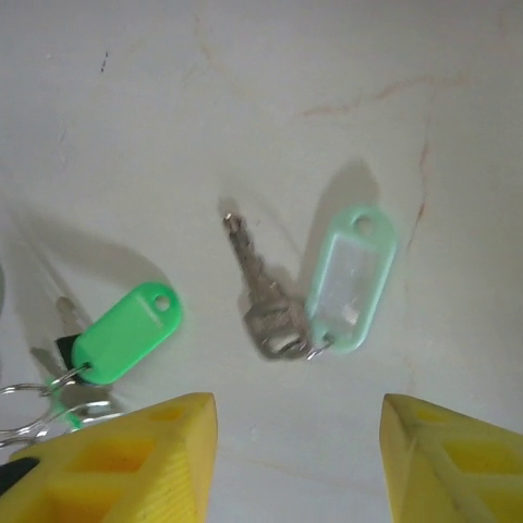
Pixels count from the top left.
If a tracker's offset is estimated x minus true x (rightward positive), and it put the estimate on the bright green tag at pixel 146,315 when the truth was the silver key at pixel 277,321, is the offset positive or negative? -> negative
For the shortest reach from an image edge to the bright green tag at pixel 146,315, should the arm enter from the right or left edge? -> left
